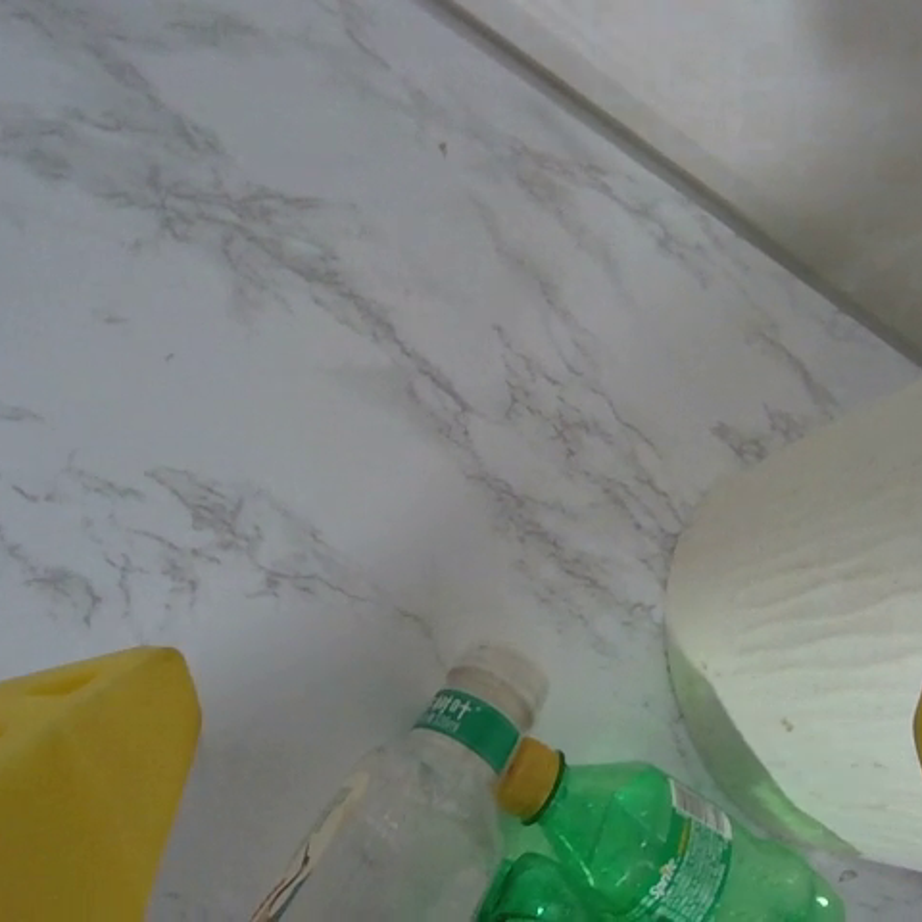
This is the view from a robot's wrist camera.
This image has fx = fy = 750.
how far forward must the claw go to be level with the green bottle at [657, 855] 110mm
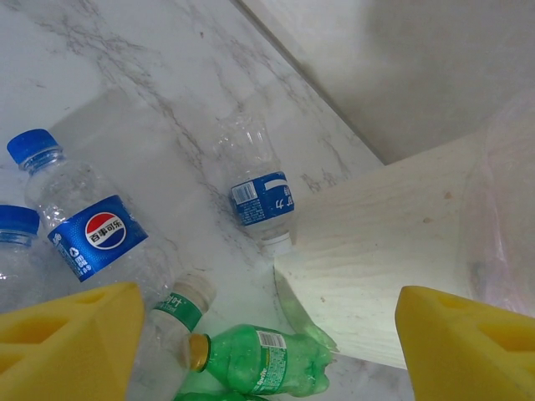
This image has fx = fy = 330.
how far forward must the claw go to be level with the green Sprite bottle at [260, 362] 116mm
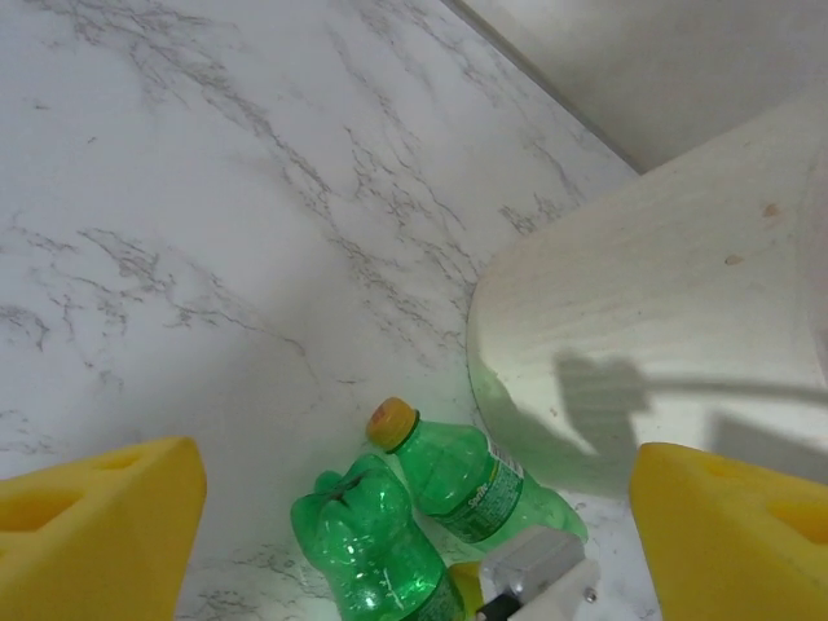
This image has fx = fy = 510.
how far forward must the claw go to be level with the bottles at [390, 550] 98mm
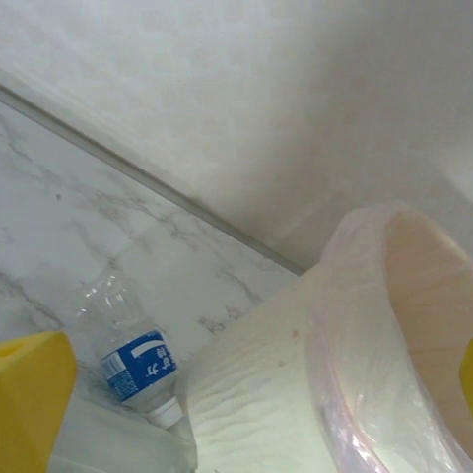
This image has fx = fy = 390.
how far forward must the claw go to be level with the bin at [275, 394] 125mm
